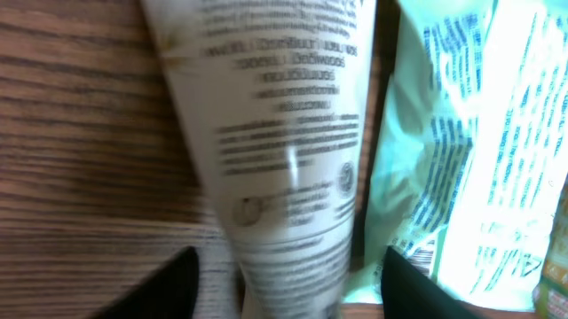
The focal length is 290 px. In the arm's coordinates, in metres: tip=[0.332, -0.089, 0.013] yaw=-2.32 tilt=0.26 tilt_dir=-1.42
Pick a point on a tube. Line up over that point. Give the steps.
Tube: at (264, 58)
Where the gripper would land: (282, 261)
Offset right in the image ≈ -0.008 m
Offset up in the image ≈ 0.061 m
Image right, in the arm's axes = (cos(yaw), sin(yaw)) = (cos(-2.32), sin(-2.32)) = (-0.681, -0.732)
Image up, in the arm's axes = (-sin(yaw), cos(yaw)) = (0.732, -0.681)
Move = offset right * image right + offset up * image up = -0.008 * (-0.681, -0.732) + 0.061 * (0.732, -0.681) = (0.050, -0.036) m
New position = tip + move = (0.332, -0.089) + (0.050, -0.036) = (0.382, -0.125) m
Distance to move = sqrt(0.050^2 + (-0.036)^2) = 0.062 m
Lined up to begin with (within 0.02 m)? 0.062 >= 0.02, so no
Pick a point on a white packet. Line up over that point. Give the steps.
White packet: at (438, 177)
Where the gripper would land: (282, 261)
Offset right in the image ≈ 0.052 m
Offset up in the image ≈ 0.028 m
Image right, in the arm's axes = (cos(yaw), sin(yaw)) = (cos(-2.32), sin(-2.32)) = (-0.681, -0.732)
Image up, in the arm's axes = (-sin(yaw), cos(yaw)) = (0.732, -0.681)
Move = offset right * image right + offset up * image up = 0.052 * (-0.681, -0.732) + 0.028 * (0.732, -0.681) = (-0.015, -0.057) m
New position = tip + move = (0.332, -0.089) + (-0.015, -0.057) = (0.317, -0.146) m
Distance to move = sqrt((-0.015)^2 + (-0.057)^2) = 0.059 m
Lined up to begin with (within 0.02 m)? 0.059 >= 0.02, so no
